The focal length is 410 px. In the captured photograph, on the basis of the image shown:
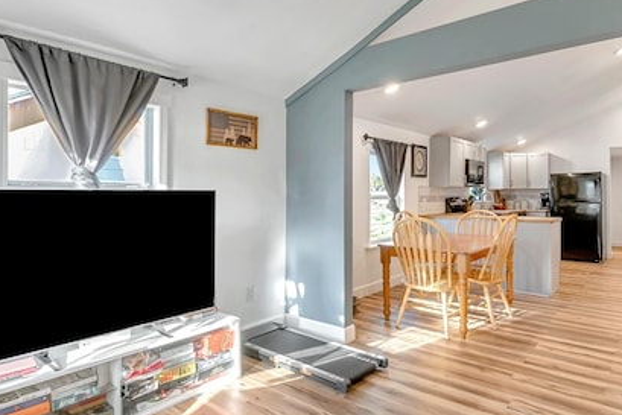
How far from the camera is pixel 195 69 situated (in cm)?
291

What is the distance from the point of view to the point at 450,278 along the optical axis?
354cm

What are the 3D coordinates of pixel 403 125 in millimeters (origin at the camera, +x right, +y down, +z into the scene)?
(1249, -1101, 5505)

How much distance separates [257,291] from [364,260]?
6.12 ft

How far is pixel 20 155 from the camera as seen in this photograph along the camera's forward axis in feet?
7.37

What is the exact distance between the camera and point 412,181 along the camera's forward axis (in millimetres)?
5870

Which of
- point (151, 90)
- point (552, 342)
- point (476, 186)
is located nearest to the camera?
point (151, 90)

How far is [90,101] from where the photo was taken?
92.0 inches

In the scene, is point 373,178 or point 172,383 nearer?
point 172,383

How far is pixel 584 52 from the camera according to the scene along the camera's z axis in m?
4.71

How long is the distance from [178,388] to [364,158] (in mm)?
3383

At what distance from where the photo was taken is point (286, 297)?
145 inches

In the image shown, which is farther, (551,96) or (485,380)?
(551,96)

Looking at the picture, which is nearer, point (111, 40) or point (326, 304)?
point (111, 40)

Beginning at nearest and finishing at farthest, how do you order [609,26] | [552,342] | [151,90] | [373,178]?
[609,26] → [151,90] → [552,342] → [373,178]

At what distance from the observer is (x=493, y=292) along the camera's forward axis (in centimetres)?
481

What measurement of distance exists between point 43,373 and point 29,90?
58.6 inches

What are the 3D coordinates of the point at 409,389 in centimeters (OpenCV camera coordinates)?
(62, 115, 251)

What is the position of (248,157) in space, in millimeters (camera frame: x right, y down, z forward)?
(-517, -412, 3361)

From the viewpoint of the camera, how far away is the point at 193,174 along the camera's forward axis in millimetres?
2986

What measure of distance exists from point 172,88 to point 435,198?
4.71m

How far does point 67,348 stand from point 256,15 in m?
2.29

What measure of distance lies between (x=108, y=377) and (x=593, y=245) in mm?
7789
